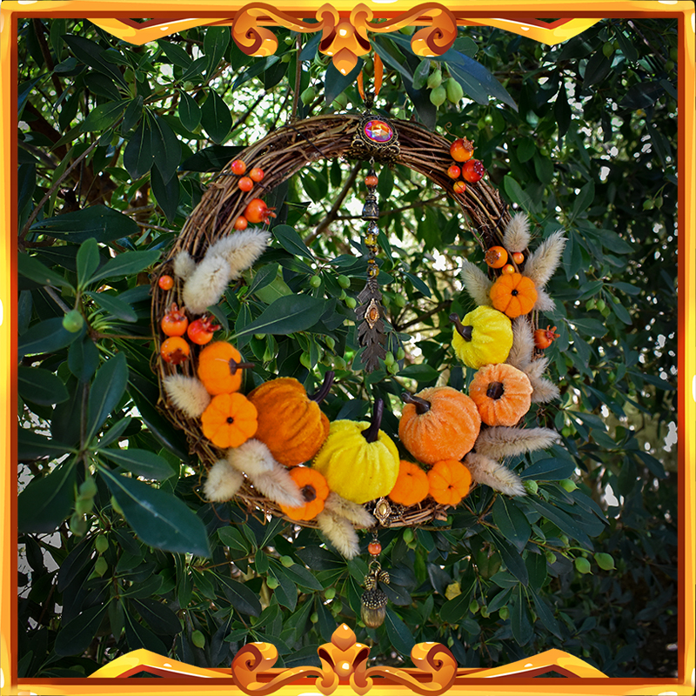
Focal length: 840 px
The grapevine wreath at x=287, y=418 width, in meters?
That'd be about 0.283 meters.
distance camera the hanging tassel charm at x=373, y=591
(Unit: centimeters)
Maybe 66.0 centimeters.
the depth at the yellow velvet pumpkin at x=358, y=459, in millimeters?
590 millimeters or so.
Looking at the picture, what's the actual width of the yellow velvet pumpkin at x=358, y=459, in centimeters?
Probably around 6.0 centimeters.
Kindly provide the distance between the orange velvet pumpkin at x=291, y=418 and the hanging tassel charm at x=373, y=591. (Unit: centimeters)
They're about 17.3 centimeters apart.
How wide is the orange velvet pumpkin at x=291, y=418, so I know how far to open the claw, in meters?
Maybe 0.061 meters.
